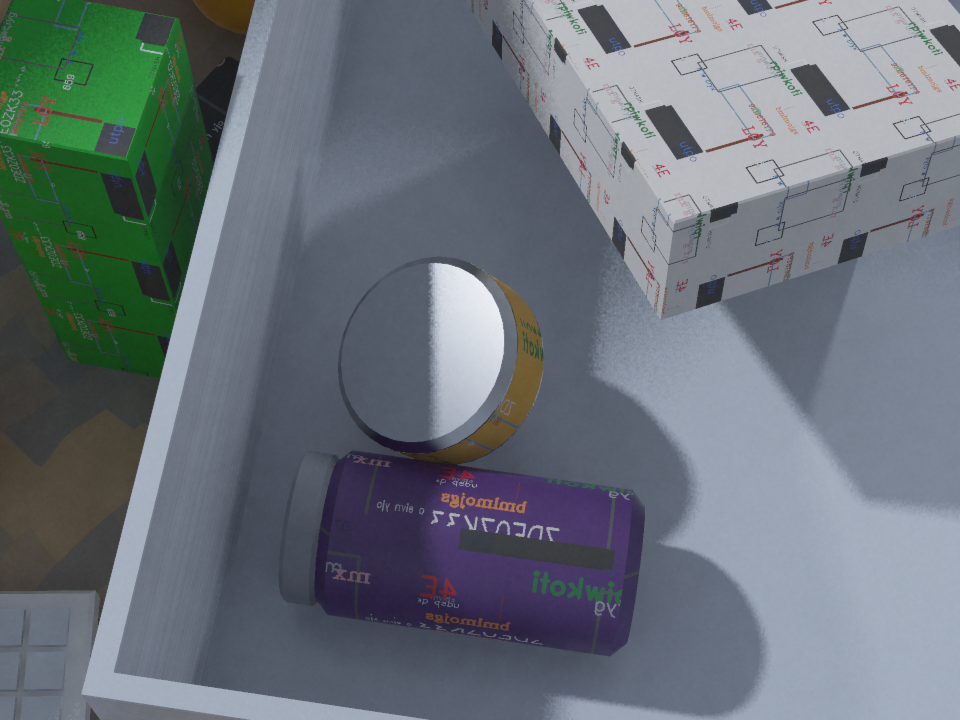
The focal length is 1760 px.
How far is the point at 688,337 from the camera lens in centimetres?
82.2

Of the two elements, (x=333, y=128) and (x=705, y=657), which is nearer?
(x=705, y=657)

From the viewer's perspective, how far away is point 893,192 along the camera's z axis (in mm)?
704

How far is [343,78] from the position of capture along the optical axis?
34.75 inches

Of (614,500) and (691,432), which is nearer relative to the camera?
(614,500)

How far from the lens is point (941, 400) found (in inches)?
31.86

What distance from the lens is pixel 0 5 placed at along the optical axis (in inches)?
35.57

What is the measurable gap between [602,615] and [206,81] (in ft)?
1.165

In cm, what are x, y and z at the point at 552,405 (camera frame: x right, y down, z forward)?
(3.3, 2.1, 80.6)

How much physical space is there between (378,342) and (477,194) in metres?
0.140

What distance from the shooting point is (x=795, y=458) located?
79.6 cm

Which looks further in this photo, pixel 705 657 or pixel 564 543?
pixel 705 657

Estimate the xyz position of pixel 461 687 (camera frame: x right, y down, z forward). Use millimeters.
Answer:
(-8, 140, 749)

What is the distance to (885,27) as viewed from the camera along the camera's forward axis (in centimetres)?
73.2

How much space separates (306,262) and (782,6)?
25.3 centimetres

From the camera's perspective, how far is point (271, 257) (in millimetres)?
763

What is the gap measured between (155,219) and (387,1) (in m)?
0.267

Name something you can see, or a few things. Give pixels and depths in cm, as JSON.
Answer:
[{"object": "jar", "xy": [463, 550], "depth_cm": 70.4}, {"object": "box", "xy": [101, 173], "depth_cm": 64.7}]
